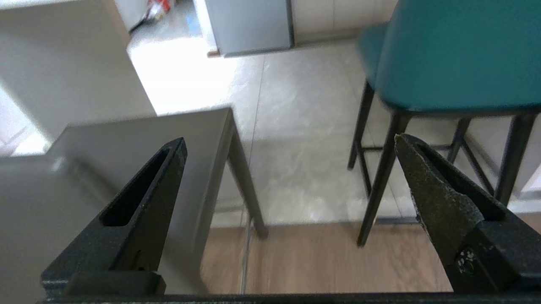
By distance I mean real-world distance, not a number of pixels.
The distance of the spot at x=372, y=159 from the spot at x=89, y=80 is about 116.3 cm.
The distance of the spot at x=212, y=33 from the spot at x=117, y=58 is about 126.3 cm.
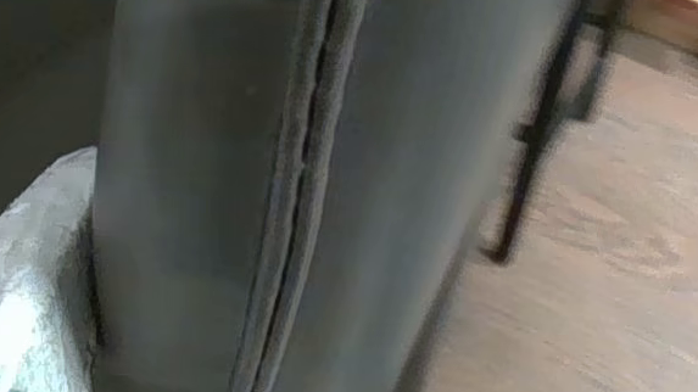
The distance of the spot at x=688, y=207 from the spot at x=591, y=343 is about 40.2 cm.
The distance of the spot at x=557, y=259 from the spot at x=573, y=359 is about 17.6 cm.
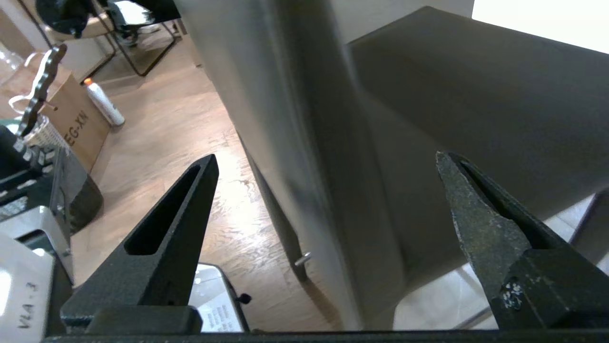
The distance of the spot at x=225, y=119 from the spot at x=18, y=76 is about 82.5 cm.
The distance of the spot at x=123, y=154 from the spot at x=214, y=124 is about 47.3 cm.
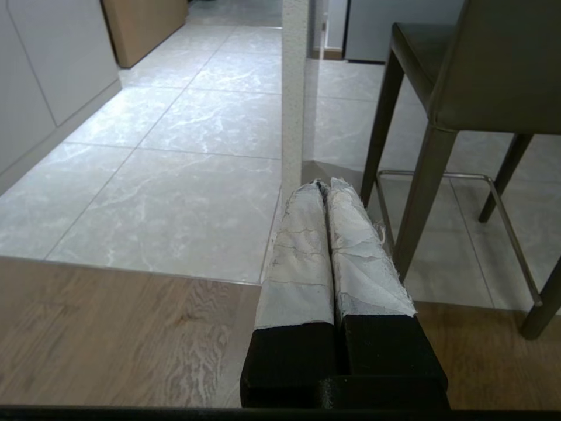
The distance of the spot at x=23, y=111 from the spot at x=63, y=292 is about 72.4 cm.
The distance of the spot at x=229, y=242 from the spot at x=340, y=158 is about 58.1 cm.
